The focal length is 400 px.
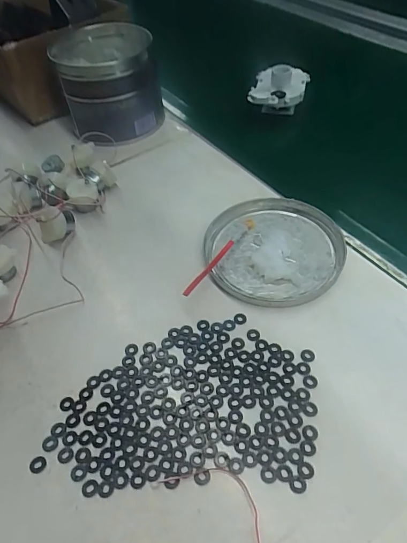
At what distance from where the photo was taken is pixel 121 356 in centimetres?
32.1

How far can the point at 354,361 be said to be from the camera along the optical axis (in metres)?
0.31

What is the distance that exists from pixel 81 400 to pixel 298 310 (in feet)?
0.62

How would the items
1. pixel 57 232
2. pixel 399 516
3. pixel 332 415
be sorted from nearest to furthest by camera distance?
pixel 399 516
pixel 332 415
pixel 57 232

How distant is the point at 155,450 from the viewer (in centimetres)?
27.5

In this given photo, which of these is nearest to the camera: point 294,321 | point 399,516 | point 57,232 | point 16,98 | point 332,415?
point 399,516

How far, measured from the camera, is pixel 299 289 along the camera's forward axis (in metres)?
0.36

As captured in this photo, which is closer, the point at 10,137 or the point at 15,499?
the point at 15,499

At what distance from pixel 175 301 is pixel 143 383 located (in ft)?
0.26

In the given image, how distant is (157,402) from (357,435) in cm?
14.2

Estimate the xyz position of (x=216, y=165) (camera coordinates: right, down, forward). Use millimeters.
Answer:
(15, -126, 478)

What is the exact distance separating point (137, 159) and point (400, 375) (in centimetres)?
37.4

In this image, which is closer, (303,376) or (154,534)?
(154,534)

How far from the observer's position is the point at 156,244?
40.5 cm

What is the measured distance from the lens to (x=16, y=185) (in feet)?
1.40

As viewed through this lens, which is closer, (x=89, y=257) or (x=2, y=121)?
(x=89, y=257)

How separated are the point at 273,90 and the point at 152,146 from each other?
7.51 inches

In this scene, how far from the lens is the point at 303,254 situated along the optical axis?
15.10 inches

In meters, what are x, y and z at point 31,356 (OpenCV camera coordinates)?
(-0.141, 0.070, 0.329)

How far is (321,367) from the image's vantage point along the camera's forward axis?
12.06 inches

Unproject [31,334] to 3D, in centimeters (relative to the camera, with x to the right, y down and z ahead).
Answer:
(-14.7, 5.4, 34.2)

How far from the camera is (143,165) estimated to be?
1.608 feet

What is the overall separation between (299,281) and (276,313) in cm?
4.3
